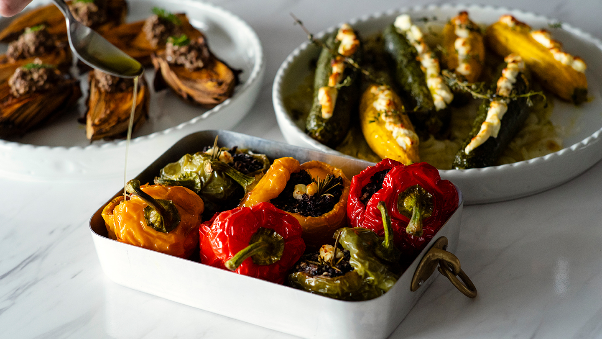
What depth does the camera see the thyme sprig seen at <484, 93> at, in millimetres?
733 millimetres or so.
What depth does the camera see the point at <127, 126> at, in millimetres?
769 millimetres or so.
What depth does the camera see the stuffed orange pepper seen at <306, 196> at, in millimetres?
608 millimetres or so.
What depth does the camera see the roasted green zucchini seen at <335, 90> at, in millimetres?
737 millimetres or so.
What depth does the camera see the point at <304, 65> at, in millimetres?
840 millimetres or so.
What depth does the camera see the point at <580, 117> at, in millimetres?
750 millimetres or so.
